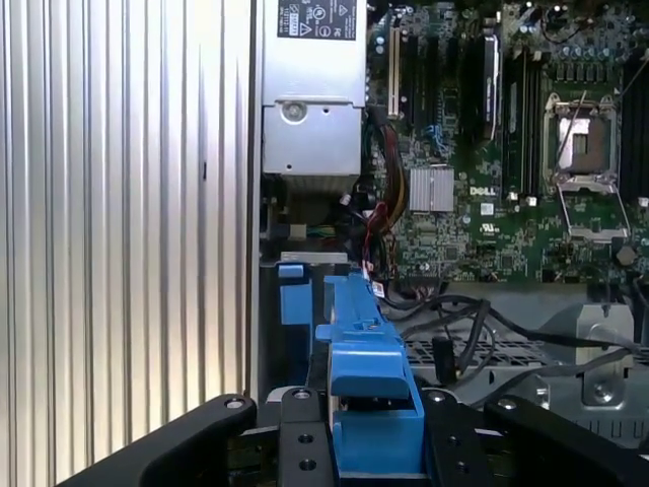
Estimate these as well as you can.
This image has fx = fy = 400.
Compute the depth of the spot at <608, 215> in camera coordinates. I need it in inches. Roughly 17 inches
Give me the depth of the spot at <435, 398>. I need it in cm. Roughly 11 centimeters
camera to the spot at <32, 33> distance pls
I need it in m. Roughly 0.42 meters
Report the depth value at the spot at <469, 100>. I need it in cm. Roughly 39 centimeters
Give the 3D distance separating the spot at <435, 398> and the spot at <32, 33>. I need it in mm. Roughly 536 millimeters
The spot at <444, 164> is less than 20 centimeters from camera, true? Nope
